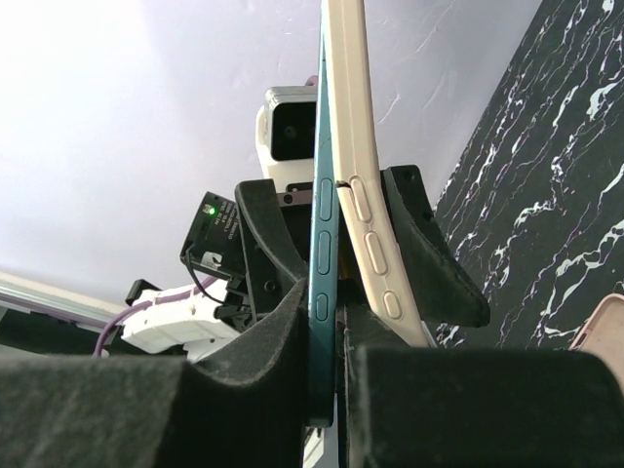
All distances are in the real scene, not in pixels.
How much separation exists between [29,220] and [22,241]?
4.3cm

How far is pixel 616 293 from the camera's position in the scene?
321mm

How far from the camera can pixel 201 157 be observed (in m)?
0.735

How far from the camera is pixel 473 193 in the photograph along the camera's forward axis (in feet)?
2.065

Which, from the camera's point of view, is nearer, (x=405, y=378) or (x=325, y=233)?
(x=405, y=378)

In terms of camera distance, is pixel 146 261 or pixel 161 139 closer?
pixel 161 139

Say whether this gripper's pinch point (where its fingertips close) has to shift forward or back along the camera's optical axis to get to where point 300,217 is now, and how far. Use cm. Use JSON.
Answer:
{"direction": "forward", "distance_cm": 11.7}

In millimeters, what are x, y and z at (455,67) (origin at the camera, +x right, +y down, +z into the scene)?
(243, -280, 693)

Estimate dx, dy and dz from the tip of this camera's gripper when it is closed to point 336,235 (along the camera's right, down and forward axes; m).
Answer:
(0.002, -0.019, -0.033)

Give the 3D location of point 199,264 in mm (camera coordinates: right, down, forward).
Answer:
(-84, 23, 326)

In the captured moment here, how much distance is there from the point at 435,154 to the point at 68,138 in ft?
2.024

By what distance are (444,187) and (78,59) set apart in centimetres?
62.2

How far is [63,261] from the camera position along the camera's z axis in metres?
0.800

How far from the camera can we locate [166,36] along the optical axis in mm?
668

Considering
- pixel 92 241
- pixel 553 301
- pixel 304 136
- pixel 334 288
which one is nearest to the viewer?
pixel 334 288

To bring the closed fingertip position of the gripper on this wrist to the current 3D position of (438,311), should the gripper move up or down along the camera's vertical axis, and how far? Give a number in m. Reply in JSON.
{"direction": "down", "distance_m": 0.024}

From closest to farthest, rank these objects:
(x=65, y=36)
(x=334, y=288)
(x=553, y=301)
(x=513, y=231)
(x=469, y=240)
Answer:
(x=334, y=288), (x=553, y=301), (x=513, y=231), (x=469, y=240), (x=65, y=36)

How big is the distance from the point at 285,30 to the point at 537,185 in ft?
1.465

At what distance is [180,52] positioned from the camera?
67.7 centimetres

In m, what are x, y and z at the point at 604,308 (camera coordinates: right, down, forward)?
(0.245, 0.062, 0.332)

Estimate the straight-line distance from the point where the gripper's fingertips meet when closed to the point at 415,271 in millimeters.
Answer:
109

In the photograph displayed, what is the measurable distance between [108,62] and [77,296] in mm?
426

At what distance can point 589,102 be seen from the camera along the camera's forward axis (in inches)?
17.64

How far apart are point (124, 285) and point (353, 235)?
2.617ft

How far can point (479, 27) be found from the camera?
672mm

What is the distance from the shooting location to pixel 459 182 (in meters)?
0.685

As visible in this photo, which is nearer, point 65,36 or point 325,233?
point 325,233
